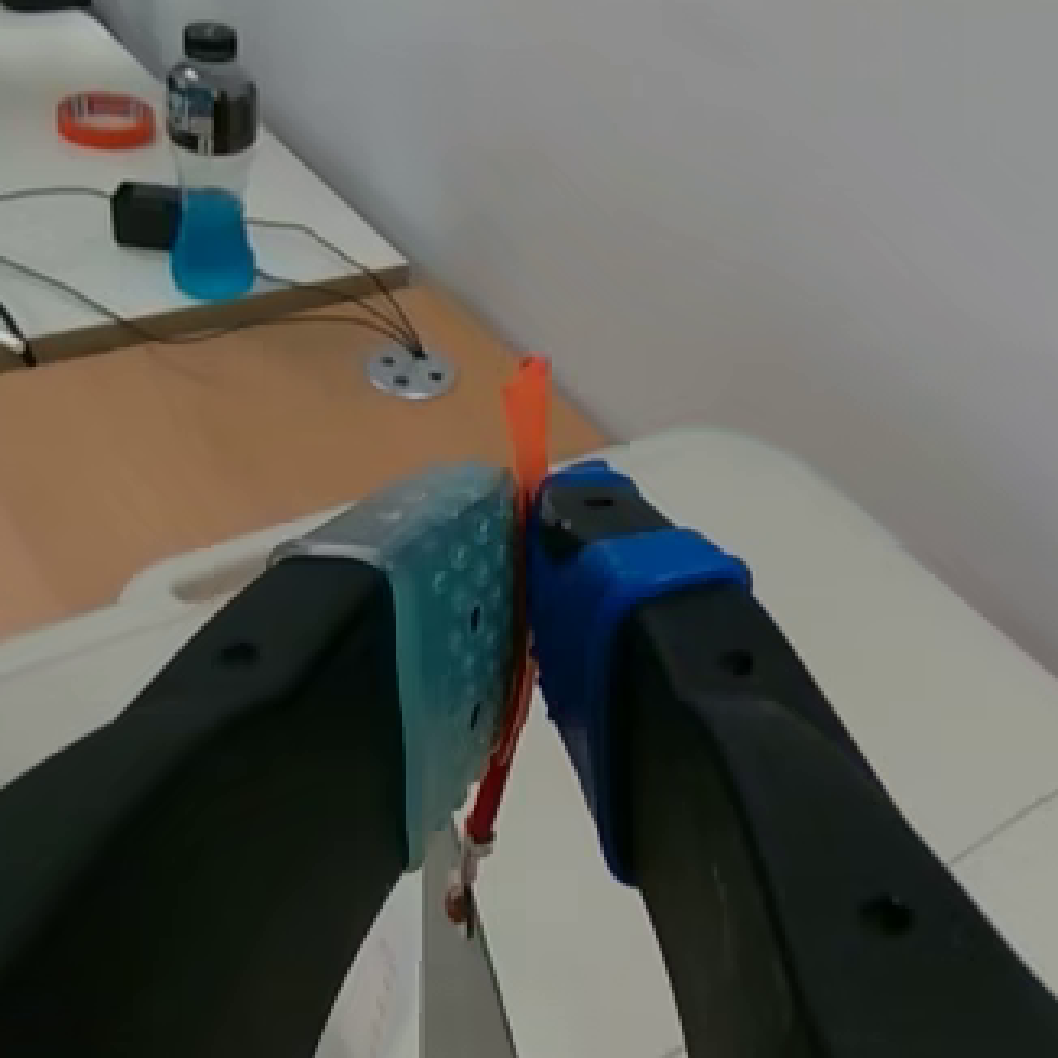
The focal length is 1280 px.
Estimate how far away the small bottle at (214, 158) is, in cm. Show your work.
Real size ≈ 22.7 cm
Edge pixels: (214, 24), (214, 300)
Apparent size = 300 − 24 = 276 px
Distance from the camera = focal length × real size / apparent size = 1280 × 22.7 / 276 = 105.3 cm
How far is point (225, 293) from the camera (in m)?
1.070
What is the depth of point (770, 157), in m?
0.821
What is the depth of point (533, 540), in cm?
12.4
